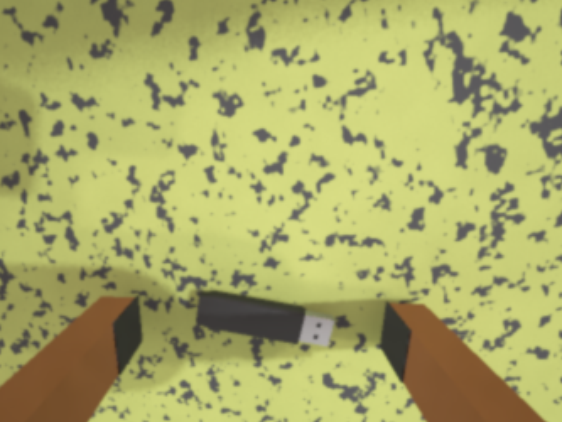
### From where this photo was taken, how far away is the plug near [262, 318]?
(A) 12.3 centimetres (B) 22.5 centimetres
A

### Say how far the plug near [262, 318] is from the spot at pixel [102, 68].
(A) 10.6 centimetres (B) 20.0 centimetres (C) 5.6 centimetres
A

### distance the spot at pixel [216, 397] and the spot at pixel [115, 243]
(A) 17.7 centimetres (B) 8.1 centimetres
B

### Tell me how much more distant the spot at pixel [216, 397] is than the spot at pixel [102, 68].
2.5 centimetres

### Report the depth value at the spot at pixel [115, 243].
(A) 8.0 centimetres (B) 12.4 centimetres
B

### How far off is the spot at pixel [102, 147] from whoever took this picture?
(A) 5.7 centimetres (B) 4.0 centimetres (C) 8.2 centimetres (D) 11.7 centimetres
D

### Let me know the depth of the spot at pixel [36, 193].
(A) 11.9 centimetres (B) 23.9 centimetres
A

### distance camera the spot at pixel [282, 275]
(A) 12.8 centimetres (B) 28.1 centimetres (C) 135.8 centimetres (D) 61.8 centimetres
A

